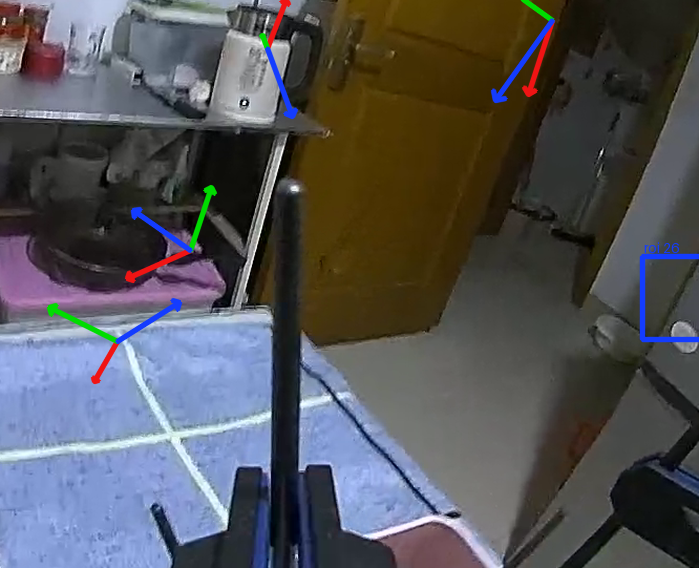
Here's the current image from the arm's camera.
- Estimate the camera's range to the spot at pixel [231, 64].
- Around 1.25 m.
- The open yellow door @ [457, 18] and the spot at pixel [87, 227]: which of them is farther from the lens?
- The open yellow door @ [457, 18].
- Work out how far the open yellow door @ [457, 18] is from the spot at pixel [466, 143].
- Around 0.40 m.
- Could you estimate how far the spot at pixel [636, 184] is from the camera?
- Around 2.80 m.
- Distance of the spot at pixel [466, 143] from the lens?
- Around 1.88 m.
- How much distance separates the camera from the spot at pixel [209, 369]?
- Around 0.57 m.
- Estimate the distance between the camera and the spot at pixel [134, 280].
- Around 1.33 m.
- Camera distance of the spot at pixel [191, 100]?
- Around 1.31 m.
